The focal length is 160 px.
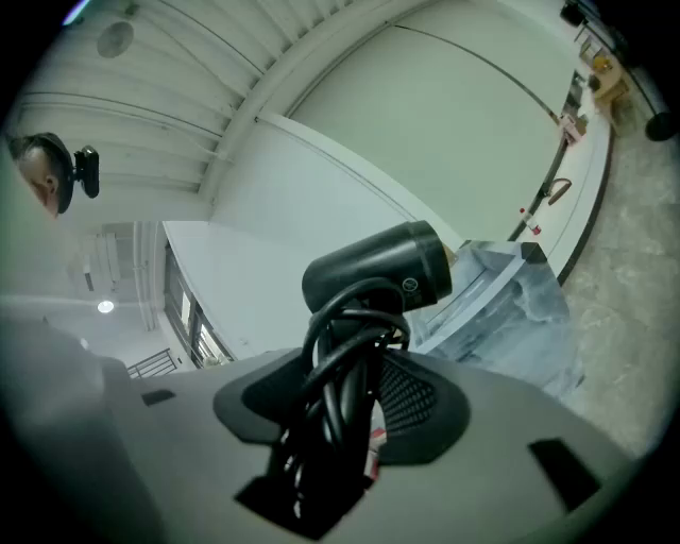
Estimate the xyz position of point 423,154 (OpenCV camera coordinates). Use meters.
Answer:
(0.545, -0.761, 0.855)

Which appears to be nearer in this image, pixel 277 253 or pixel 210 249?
pixel 277 253

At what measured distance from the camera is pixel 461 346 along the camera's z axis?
13.77 inches

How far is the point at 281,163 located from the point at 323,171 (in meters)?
0.374

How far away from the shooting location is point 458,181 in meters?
0.818

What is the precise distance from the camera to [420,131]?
82.5cm

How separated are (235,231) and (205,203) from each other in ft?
1.658

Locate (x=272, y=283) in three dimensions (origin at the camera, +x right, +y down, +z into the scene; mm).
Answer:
(-533, 104, 1195)

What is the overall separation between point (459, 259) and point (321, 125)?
135.9 centimetres

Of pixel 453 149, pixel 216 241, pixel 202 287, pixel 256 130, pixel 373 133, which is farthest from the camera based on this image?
pixel 202 287

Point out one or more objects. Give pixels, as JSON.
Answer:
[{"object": "black cord", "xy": [342, 356]}]

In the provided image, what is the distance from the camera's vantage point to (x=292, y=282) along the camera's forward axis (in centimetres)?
112.9

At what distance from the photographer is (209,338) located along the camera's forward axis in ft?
7.719

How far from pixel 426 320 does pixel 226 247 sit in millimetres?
1685

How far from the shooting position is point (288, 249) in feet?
3.598

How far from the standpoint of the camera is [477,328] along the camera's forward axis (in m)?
0.324

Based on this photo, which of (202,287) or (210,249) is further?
(202,287)

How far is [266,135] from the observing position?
1017 millimetres
